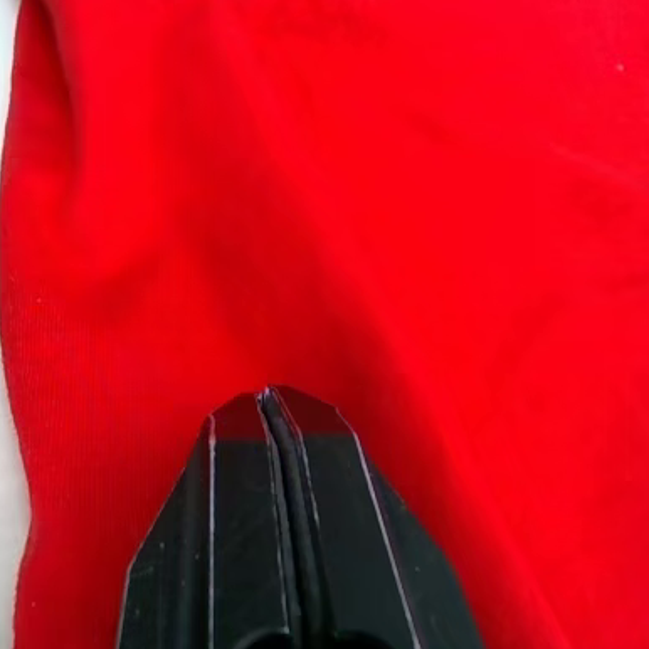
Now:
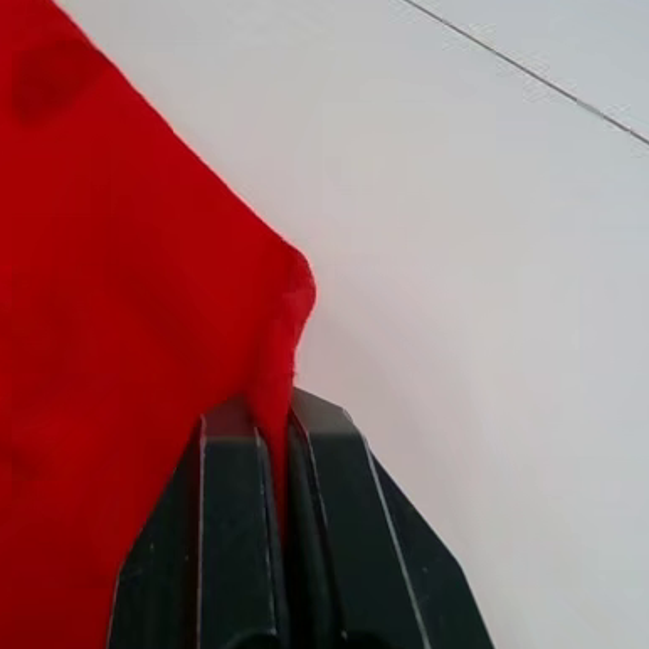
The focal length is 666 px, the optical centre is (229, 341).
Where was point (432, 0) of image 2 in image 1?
out of view
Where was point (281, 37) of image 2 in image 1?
out of view
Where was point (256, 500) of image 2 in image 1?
on the gripper
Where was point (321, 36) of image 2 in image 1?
out of view
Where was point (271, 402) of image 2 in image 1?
on the gripper
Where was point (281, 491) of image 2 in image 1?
on the gripper
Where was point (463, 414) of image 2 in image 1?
out of view
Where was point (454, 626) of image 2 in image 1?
on the gripper
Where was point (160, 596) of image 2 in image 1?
on the gripper
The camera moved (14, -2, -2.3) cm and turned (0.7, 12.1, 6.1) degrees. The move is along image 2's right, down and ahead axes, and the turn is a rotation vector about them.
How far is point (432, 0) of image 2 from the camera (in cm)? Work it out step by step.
Match in image 1: out of view, so can't triangulate
Depth by eye ≈ 26.8 cm
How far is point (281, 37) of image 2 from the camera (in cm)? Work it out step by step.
Match in image 1: out of view, so can't triangulate
Depth by eye ≈ 24.5 cm
